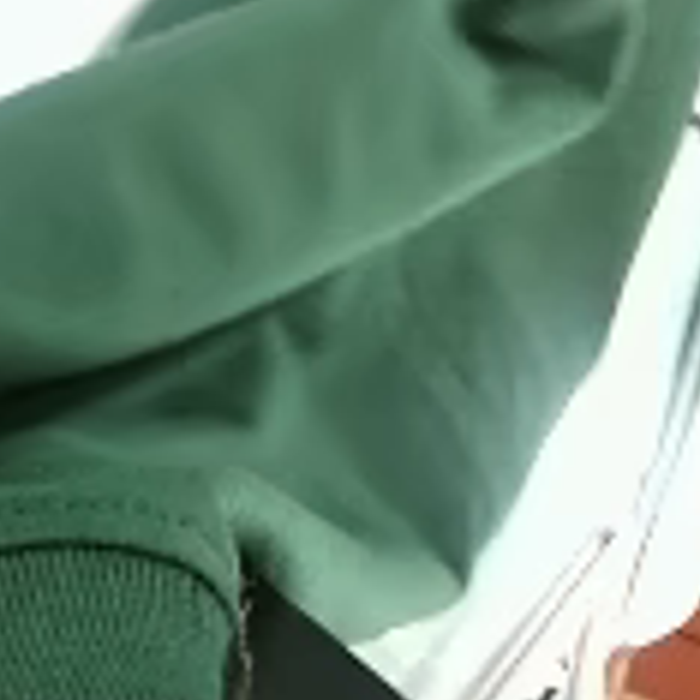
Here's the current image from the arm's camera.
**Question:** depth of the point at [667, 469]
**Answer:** roughly 75.0 centimetres

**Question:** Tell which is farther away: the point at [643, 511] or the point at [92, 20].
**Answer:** the point at [643, 511]

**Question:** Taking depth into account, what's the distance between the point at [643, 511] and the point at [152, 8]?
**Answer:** roughly 53.9 centimetres

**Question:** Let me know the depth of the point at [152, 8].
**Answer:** roughly 24.1 centimetres

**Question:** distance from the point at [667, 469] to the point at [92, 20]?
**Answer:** roughly 56.9 centimetres

